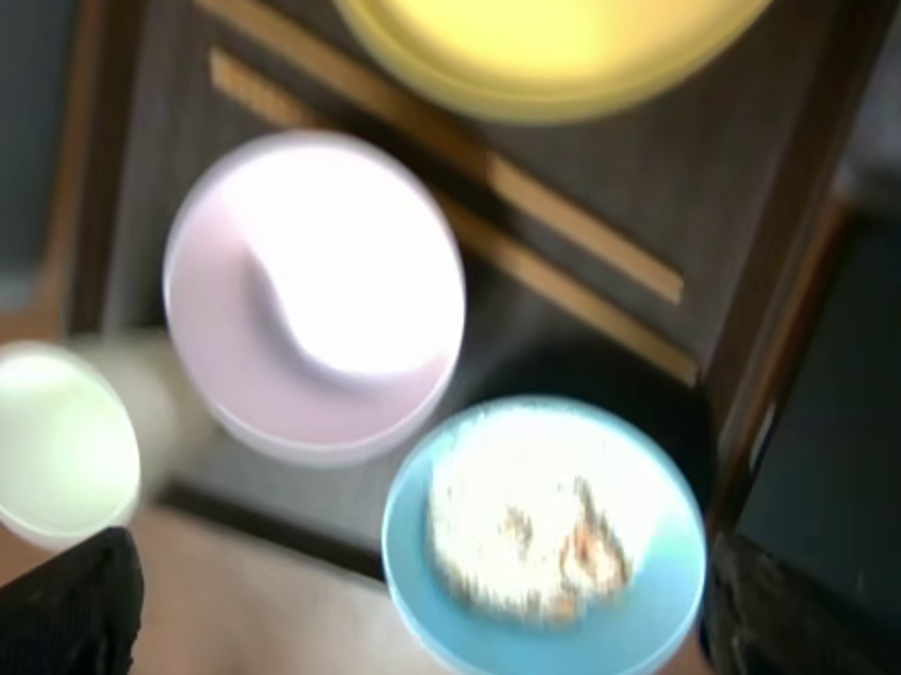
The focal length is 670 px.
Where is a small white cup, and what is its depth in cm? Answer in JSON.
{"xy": [85, 419], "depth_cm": 25.5}
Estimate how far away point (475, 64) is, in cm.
26.3
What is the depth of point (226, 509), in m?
0.329
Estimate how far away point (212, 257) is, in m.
0.279
